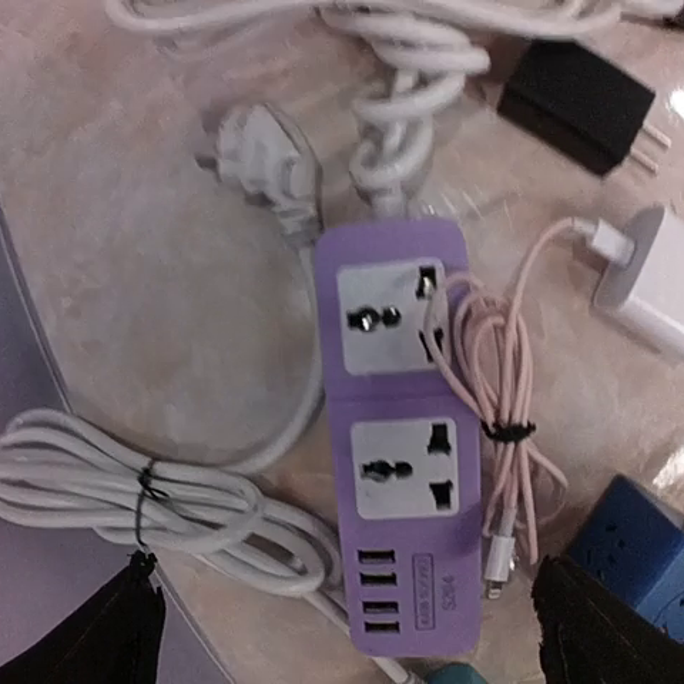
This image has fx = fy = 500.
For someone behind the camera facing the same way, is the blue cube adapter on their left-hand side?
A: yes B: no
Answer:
B
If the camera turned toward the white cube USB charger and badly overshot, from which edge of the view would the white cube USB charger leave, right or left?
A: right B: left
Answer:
B
